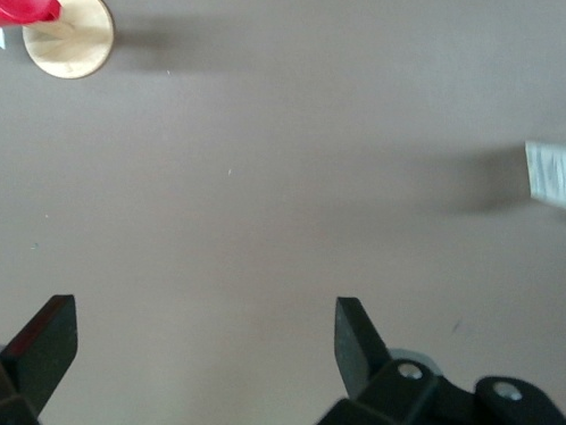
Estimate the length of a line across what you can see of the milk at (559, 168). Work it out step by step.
Physical size ≈ 7.6 cm
Edges: (559, 146), (559, 207)
Size in the image = 207 - 146 = 61 px
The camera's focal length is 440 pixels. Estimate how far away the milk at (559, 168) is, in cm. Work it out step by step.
Distance = focal length * physical size / size in the image = 440 * 7.6 / 61 = 54.8 cm
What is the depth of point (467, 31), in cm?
57.6
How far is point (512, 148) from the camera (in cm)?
59.2
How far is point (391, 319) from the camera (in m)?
0.630
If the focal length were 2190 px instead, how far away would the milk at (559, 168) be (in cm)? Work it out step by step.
Distance = focal length * physical size / size in the image = 2190 * 7.6 / 61 = 272.9 cm
